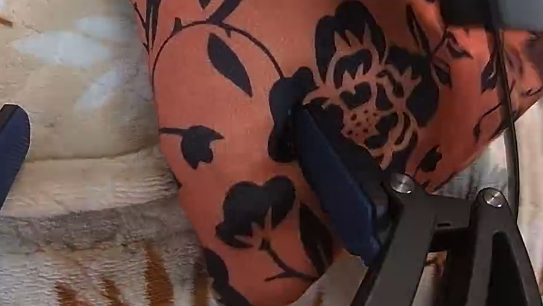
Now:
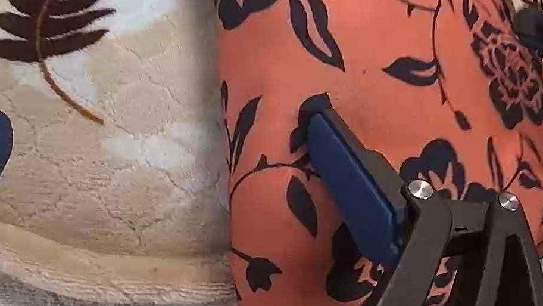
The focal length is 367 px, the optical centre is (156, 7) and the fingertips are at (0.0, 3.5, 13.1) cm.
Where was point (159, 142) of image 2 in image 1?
[72, 39]
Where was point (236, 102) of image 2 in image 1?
out of view
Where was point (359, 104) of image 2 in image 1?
out of view
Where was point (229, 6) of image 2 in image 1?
out of view
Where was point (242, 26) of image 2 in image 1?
out of view
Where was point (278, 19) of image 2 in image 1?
out of view
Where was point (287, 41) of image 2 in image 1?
out of view
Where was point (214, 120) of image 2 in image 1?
[125, 14]
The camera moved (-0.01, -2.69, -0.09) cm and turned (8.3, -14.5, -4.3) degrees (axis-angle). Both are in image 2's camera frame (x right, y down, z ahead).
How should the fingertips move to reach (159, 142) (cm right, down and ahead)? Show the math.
Match in image 1: (72, 39)
Lens distortion: too large to triangulate
Depth ≈ 16.6 cm
Right of the camera ≈ 0.1 cm
Down from the camera ≈ 6.4 cm
Offset = (right, down, depth) - fingertips = (0.1, 6.4, 16.6) - (0.0, 3.5, 13.1) = (0.1, 2.9, 3.5) cm
Between the fingers? no
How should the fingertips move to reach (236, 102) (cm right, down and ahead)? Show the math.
Match in image 1: out of view, so can't triangulate
Depth ≈ 14.3 cm
Right of the camera ≈ 3.2 cm
Down from the camera ≈ 3.9 cm
Offset = (right, down, depth) - fingertips = (3.2, 3.9, 14.3) - (0.0, 3.5, 13.1) = (3.2, 0.4, 1.2) cm
Between the fingers? maybe
